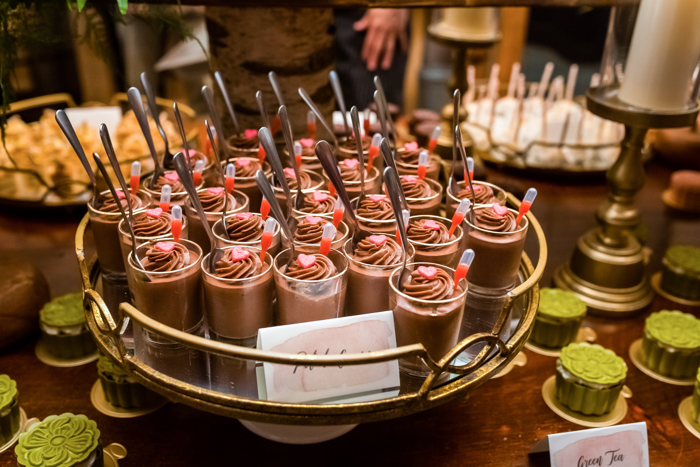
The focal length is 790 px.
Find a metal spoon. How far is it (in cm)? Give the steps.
Position in the image: (222, 178)
Edges: (206, 120), (229, 239)
Size in the image = √((229 - 206)² + (239 - 120)²) = 121 px
Actual size ≈ 8.4 cm
Distance = focal length · actual size / size in the image = 790 · 8.4 / 121 = 54.8 cm
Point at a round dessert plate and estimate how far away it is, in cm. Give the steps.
Position in the image: (580, 416)
Edges: (542, 397), (626, 414)
Size in the image = √((626 - 542)² + (414 - 397)²) = 86 px
Actual size ≈ 6.3 cm
Distance = focal length · actual size / size in the image = 790 · 6.3 / 86 = 57.9 cm
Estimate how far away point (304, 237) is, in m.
0.516
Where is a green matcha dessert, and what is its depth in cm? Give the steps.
Position in the image: (589, 378)
Edges: (575, 343), (604, 413)
Size in the image = √((604 - 575)² + (413 - 343)²) = 76 px
Actual size ≈ 5.5 cm
Distance = focal length · actual size / size in the image = 790 · 5.5 / 76 = 57.2 cm
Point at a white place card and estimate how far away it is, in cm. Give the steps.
Position in the image: (329, 375)
Edges: (256, 370), (395, 347)
Size in the image = √((395 - 256)² + (370 - 347)²) = 141 px
Actual size ≈ 8.1 cm
Distance = focal length · actual size / size in the image = 790 · 8.1 / 141 = 45.4 cm
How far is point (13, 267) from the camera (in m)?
0.627
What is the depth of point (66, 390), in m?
0.578
